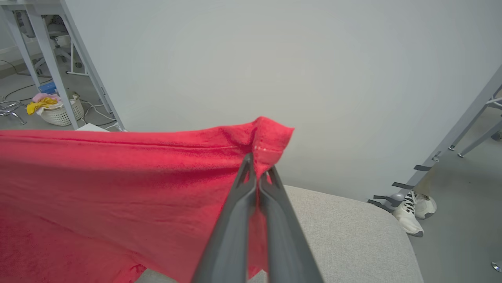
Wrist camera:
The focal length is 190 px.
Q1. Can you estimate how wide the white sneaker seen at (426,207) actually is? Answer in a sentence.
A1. The white sneaker seen at (426,207) is roughly 0.095 m across.

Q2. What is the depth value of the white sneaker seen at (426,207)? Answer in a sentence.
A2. The picture puts the white sneaker seen at (426,207) at a depth of 0.861 m.

